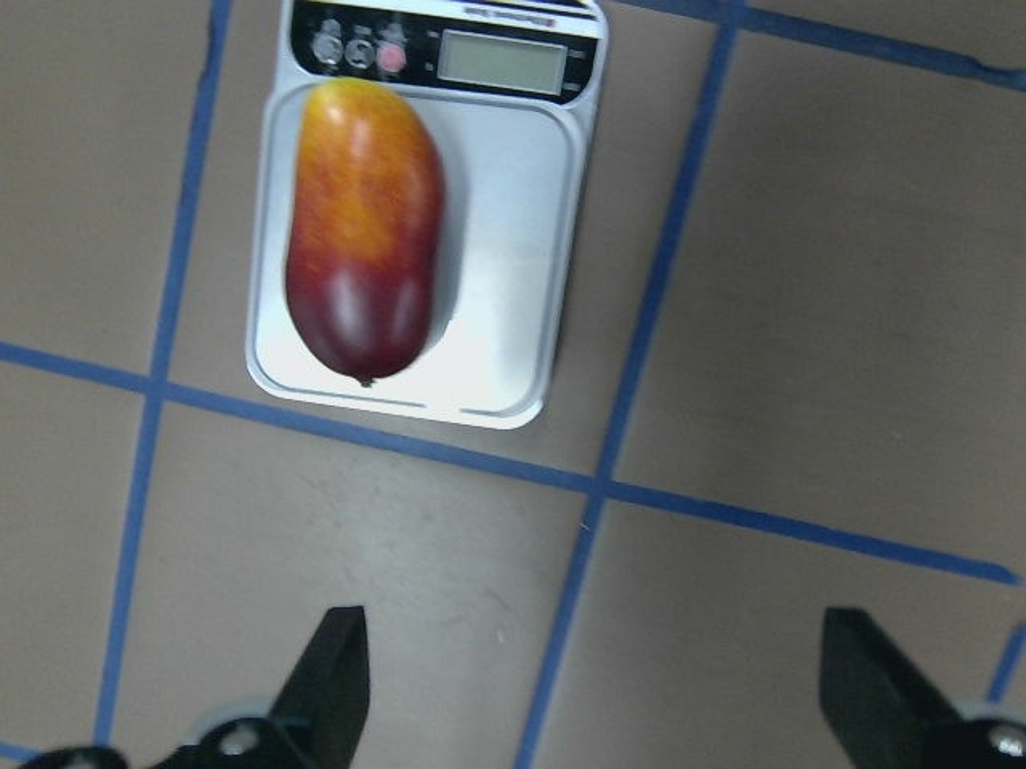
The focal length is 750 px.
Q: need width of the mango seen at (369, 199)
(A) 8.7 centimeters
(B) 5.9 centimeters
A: (B)
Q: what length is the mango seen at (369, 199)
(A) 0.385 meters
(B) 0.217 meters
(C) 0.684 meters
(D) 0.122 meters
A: (D)
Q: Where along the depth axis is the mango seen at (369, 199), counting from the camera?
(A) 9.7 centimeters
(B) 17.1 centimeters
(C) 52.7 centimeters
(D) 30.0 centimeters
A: (D)
